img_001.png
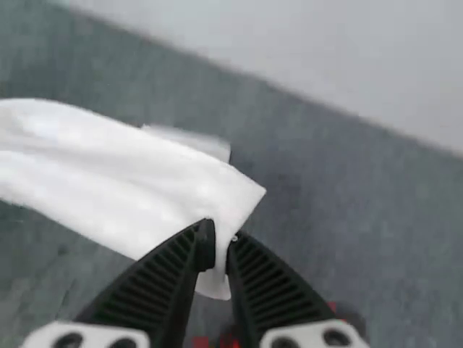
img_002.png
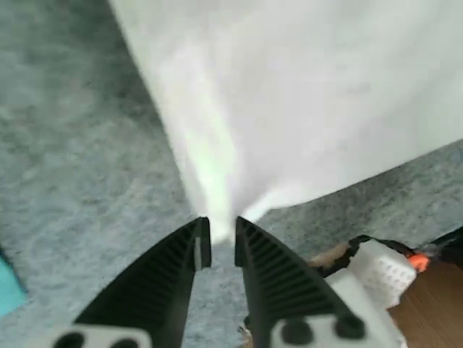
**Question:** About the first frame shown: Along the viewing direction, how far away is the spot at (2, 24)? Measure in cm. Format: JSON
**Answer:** {"result_cm": 37.6}

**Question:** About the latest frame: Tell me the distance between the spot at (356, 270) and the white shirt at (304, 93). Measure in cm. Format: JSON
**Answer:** {"result_cm": 14.4}

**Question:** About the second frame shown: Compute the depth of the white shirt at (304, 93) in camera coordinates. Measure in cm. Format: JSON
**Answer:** {"result_cm": 13.2}

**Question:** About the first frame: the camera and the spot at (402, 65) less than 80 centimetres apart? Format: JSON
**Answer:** {"result": true}

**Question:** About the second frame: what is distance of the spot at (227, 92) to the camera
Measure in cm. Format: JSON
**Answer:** {"result_cm": 12.3}

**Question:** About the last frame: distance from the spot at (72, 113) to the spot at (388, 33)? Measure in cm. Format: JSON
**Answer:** {"result_cm": 11.9}

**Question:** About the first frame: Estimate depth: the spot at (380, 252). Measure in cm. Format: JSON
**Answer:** {"result_cm": 41.7}

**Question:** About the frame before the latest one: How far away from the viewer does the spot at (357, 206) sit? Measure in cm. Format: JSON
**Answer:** {"result_cm": 43.1}

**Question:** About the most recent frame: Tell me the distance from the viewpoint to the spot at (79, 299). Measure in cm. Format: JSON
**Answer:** {"result_cm": 18.0}

